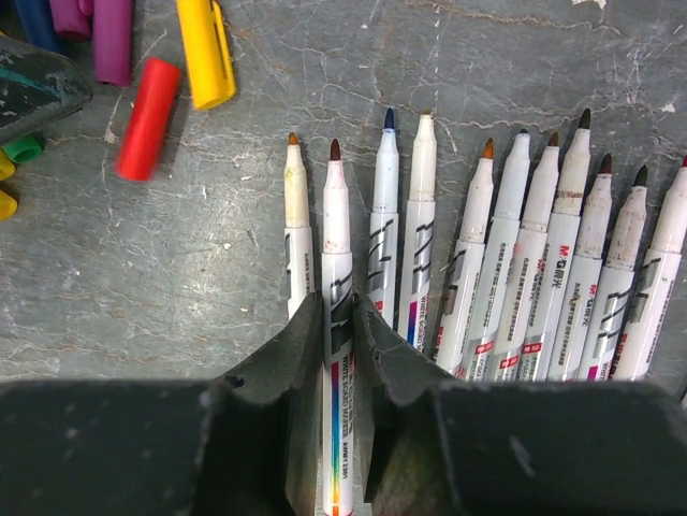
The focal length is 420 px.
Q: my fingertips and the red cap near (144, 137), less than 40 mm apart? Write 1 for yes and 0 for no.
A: 0
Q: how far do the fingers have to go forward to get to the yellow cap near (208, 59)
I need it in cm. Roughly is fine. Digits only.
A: 6
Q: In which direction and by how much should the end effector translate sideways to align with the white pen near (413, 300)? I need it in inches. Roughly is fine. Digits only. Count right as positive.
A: +1
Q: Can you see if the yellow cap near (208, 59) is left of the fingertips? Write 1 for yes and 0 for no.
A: 1
